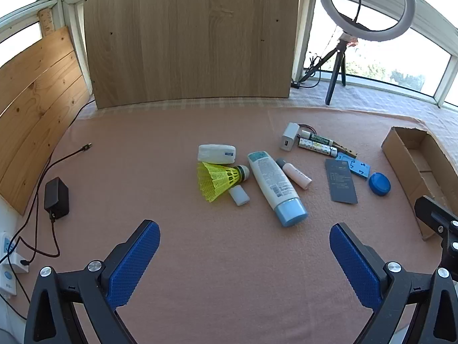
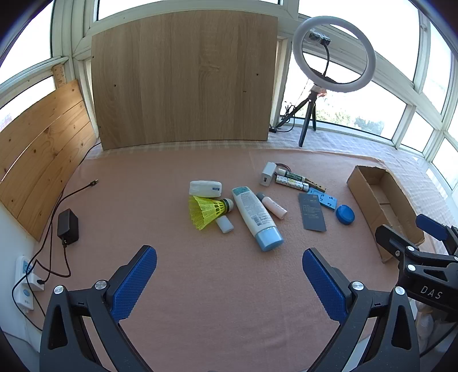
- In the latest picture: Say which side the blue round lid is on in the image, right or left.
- Right
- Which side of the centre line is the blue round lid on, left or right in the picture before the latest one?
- Right
